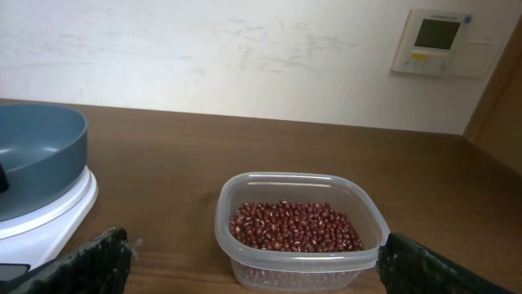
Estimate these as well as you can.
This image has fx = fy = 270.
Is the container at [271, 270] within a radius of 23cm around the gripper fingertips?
yes

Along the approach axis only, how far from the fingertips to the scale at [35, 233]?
about 12.9cm

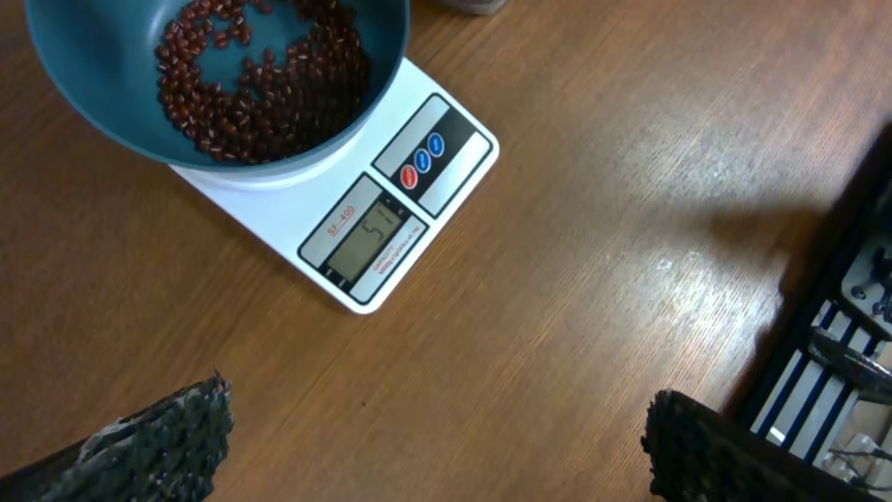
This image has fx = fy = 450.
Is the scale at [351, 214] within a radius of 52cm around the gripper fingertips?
yes

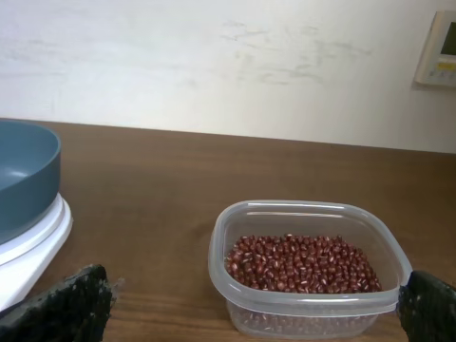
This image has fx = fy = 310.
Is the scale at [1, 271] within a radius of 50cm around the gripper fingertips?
yes

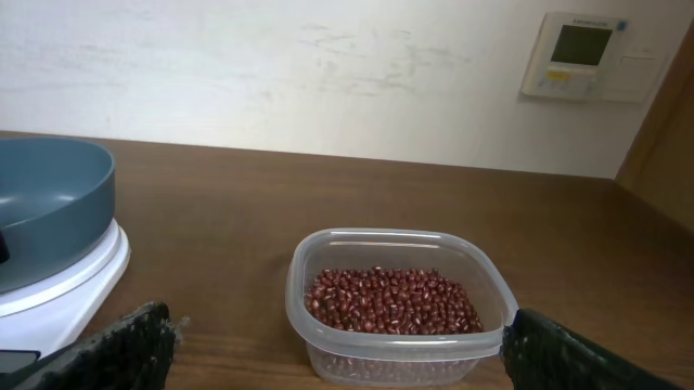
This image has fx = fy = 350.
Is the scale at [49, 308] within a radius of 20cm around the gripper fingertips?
no

